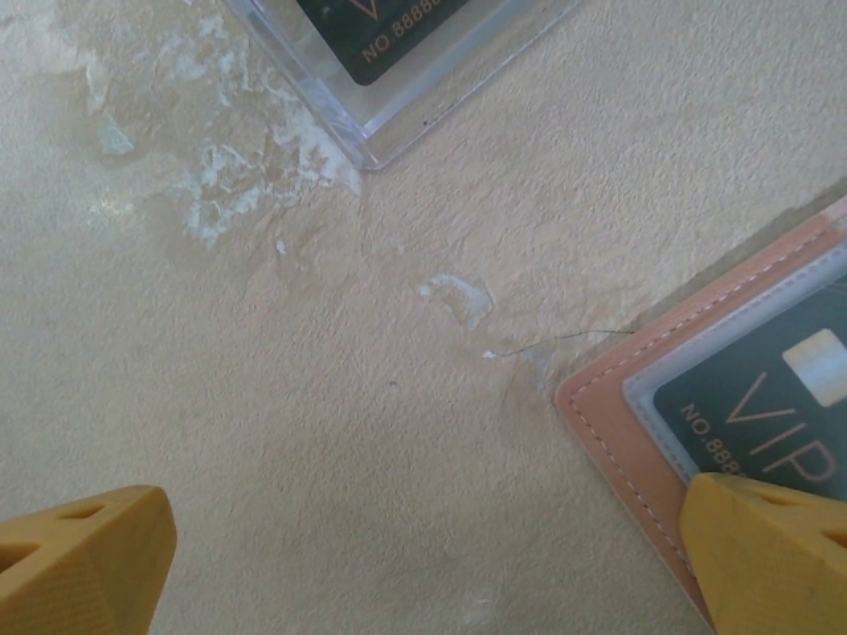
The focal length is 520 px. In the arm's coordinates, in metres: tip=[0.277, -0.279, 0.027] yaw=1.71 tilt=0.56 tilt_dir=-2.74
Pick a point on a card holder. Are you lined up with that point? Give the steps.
Card holder: pixel (649, 466)
Where the gripper would land: (431, 486)
Error right in the picture ≈ 0.042 m
Error up in the picture ≈ 0.006 m
Picture right, in the arm's axes = (cos(yaw), sin(yaw)) = (cos(1.71), sin(1.71)) = (-0.139, 0.990)
Picture up, in the arm's axes = (-sin(yaw), cos(yaw)) = (-0.990, -0.139)
Move = error right × picture right + error up × picture up = 0.042 × (-0.139, 0.990) + 0.006 × (-0.990, -0.139) = (-0.012, 0.041) m
New position = tip + move = (0.277, -0.279) + (-0.012, 0.041) = (0.265, -0.238) m
Length of the move = √((-0.012)² + 0.041²) = 0.043 m
Lined up (within 0.02 m)? 0.043 ≥ 0.02, so no
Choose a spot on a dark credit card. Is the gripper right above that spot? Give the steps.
Dark credit card: pixel (757, 413)
Where the gripper would land: (431, 486)
Error right in the picture ≈ 0.059 m
Error up in the picture ≈ 0.017 m
Picture right, in the arm's axes = (cos(yaw), sin(yaw)) = (cos(1.71), sin(1.71)) = (-0.139, 0.990)
Picture up, in the arm's axes = (-sin(yaw), cos(yaw)) = (-0.990, -0.139)
Move = error right × picture right + error up × picture up = 0.059 × (-0.139, 0.990) + 0.017 × (-0.990, -0.139) = (-0.025, 0.056) m
New position = tip + move = (0.277, -0.279) + (-0.025, 0.056) = (0.252, -0.223) m
Length of the move = √((-0.025)² + 0.056²) = 0.061 m
Lined up (within 0.02 m)? 0.061 ≥ 0.02, so no
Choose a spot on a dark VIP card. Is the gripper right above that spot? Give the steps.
Dark VIP card: pixel (368, 33)
Where the gripper would land: (431, 486)
Error right in the picture ≈ -0.009 m
Error up in the picture ≈ 0.087 m
Picture right, in the arm's axes = (cos(yaw), sin(yaw)) = (cos(1.71), sin(1.71)) = (-0.139, 0.990)
Picture up, in the arm's axes = (-sin(yaw), cos(yaw)) = (-0.990, -0.139)
Move = error right × picture right + error up × picture up = -0.009 × (-0.139, 0.990) + 0.087 × (-0.990, -0.139) = (-0.085, -0.021) m
New position = tip + move = (0.277, -0.279) + (-0.085, -0.021) = (0.192, -0.300) m
Length of the move = √((-0.085)² + (-0.021)²) = 0.088 m
Lined up (within 0.02 m)? 0.088 ≥ 0.02, so no
